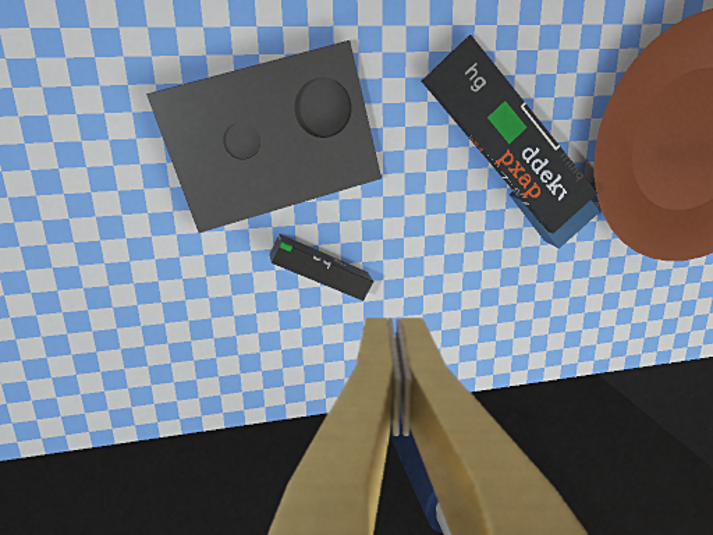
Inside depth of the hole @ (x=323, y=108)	1.0 cm
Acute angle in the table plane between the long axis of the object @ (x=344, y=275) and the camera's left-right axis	28°
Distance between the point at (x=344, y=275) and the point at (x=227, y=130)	15.4 cm
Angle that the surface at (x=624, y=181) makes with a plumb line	73°
